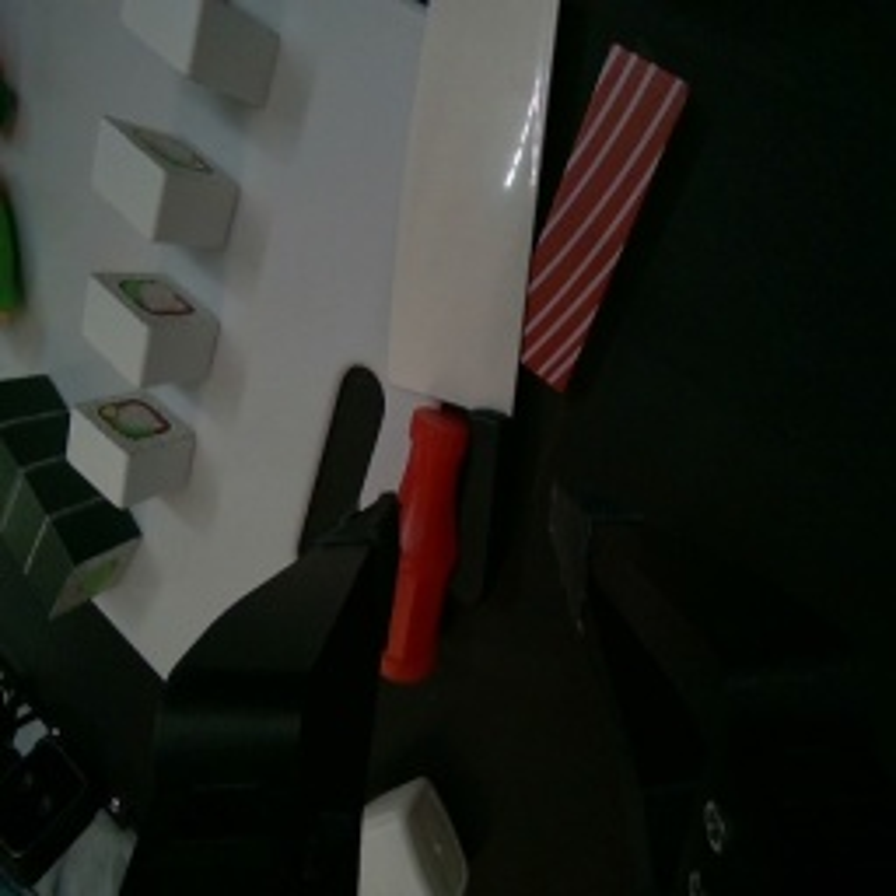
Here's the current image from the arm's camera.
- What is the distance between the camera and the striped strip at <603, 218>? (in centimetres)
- 16.3 centimetres
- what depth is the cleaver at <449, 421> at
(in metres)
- 0.188 metres
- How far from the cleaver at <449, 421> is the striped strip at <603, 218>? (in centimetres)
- 6.8 centimetres
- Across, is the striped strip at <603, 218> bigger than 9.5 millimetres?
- yes
